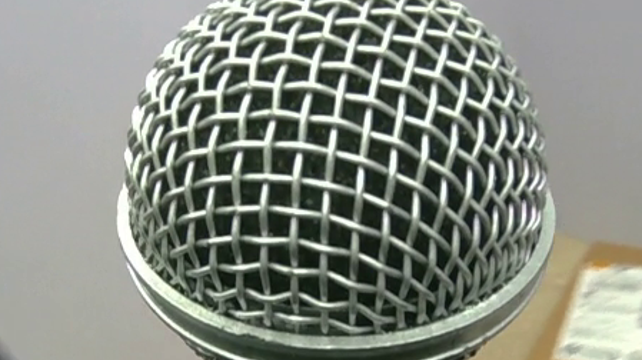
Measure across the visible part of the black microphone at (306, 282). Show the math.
Physical size ≈ 4.8 cm
Opposite edges: (135, 282), (536, 282)
Size in the image = 536 - 135 = 401 px
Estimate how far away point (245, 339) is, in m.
0.068
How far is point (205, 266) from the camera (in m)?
0.068
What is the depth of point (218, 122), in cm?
6.7
